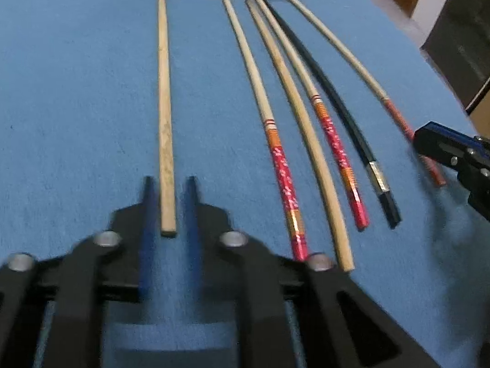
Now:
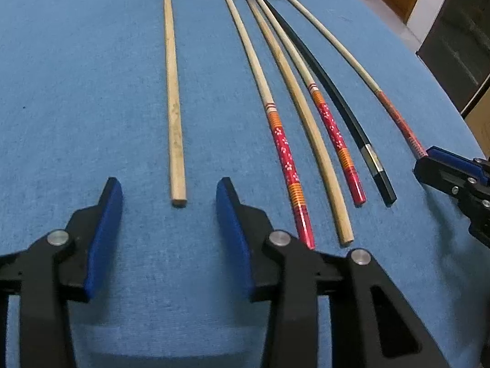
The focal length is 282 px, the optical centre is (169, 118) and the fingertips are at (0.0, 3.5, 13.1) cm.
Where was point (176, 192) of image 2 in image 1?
[166, 224]
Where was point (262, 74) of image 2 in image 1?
[261, 86]
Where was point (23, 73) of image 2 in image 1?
[15, 88]
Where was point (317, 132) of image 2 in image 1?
[319, 150]
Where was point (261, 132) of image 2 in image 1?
[259, 152]
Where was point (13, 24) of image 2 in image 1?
[6, 34]
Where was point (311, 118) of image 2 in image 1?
[313, 134]
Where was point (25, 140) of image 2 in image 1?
[17, 164]
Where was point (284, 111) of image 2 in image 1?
[284, 128]
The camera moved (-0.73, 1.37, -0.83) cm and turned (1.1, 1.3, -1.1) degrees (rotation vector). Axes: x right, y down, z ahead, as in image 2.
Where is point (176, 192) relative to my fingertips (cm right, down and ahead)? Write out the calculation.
In image 1: (166, 224)
Lens distortion: too large to triangulate
Depth ≈ 12.5 cm
Right of the camera = (x - centre x) × depth / focal length = (176 - 169) × 12.5 / 282 = 0.3 cm
Down from the camera = (y - centre y) × depth / focal length = (192 - 118) × 12.5 / 282 = 3.3 cm
From the fingertips = (right, down, depth) - fingertips = (0.3, 3.3, 12.5) - (0.0, 3.5, 13.1) = (0.3, -0.2, -0.6) cm
Would closing now pinch that exact spot? yes
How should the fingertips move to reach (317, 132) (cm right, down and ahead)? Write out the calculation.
In image 1: (319, 150)
Lens distortion: too large to triangulate
Depth ≈ 14.8 cm
Right of the camera ≈ 8.6 cm
Down from the camera ≈ 0.8 cm
From the fingertips = (right, down, depth) - fingertips = (8.6, 0.8, 14.8) - (0.0, 3.5, 13.1) = (8.6, -2.7, 1.7) cm
Would closing now pinch that exact spot? no
